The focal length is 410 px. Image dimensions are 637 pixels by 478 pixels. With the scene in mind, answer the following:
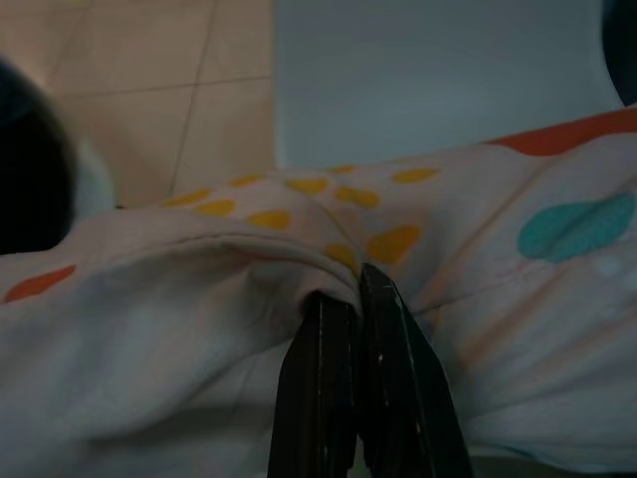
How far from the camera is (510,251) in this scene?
0.338 ft

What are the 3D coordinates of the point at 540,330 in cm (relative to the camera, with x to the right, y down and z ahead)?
(4.8, 2.0, 8.8)

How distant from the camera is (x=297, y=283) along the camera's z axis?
0.085m

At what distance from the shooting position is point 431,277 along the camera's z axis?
10.8 centimetres

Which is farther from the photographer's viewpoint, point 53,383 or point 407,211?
point 407,211

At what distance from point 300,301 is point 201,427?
0.040 m

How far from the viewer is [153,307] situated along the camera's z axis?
0.089 m

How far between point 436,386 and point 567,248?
0.053m

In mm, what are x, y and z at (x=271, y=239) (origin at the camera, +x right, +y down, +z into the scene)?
(-11, 0, 86)

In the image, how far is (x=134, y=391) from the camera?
8.5cm

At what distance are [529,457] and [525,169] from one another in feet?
0.252

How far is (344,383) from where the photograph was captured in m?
0.071

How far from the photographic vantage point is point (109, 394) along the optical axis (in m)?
0.085

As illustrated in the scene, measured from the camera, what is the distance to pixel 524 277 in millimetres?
97

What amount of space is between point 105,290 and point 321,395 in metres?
0.050

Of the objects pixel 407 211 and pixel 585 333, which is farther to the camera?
pixel 407 211

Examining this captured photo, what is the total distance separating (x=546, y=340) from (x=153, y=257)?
0.278 feet

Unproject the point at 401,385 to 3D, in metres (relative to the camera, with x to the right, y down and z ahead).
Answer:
(0.014, 0.026, 0.070)

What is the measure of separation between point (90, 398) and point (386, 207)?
91 millimetres

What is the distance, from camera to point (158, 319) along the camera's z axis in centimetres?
8.9
